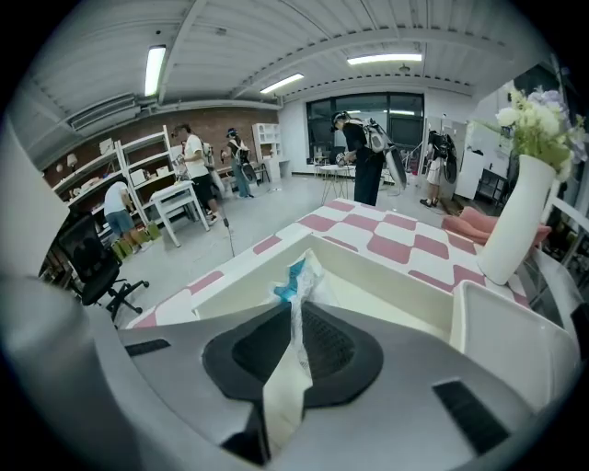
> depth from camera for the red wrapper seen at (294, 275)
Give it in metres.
No red wrapper in view, so I can't say.
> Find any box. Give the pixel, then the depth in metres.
(383, 276), 0.14 m
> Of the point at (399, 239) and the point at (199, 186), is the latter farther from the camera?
Yes.
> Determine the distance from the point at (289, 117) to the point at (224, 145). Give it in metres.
2.55 m.
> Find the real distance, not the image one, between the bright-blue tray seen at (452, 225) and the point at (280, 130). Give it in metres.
I can't spot any bright-blue tray.
